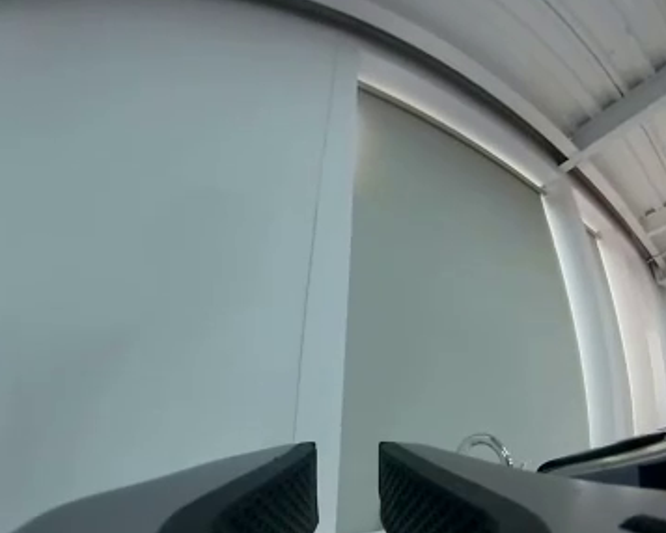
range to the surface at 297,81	925mm
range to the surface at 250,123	762mm
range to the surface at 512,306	1130mm
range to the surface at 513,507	43mm
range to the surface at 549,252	1480mm
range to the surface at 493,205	1383mm
